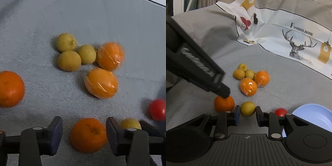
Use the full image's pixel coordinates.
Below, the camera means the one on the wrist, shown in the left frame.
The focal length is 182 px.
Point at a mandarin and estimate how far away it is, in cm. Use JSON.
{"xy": [88, 134], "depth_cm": 17.7}
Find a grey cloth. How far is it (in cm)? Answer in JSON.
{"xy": [139, 31], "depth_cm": 32.1}
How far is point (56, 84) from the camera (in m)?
0.220
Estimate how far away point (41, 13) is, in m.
0.259
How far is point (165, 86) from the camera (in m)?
0.282
